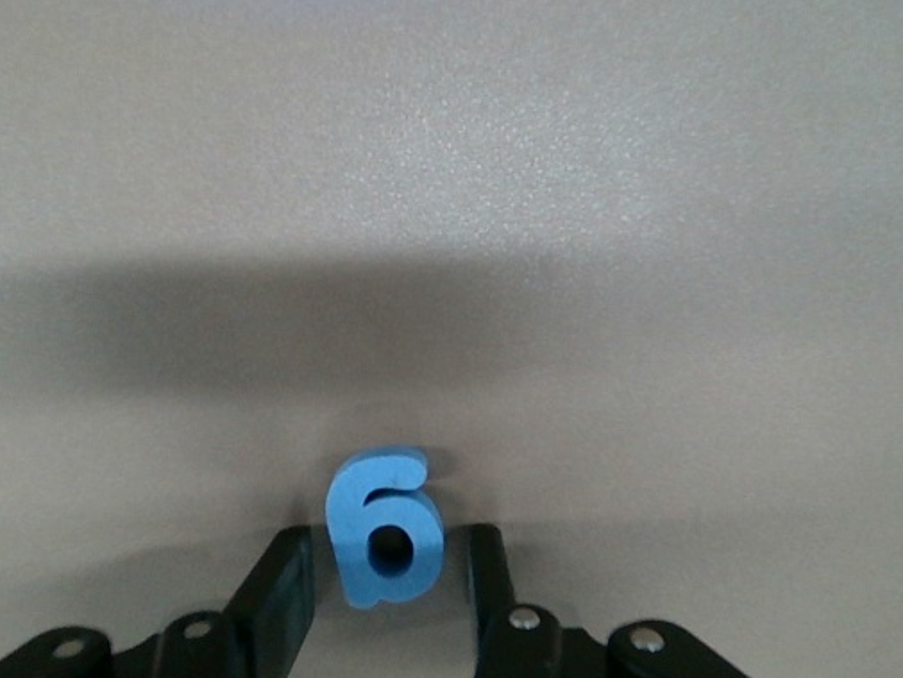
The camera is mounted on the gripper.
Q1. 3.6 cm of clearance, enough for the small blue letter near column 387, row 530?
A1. Yes.

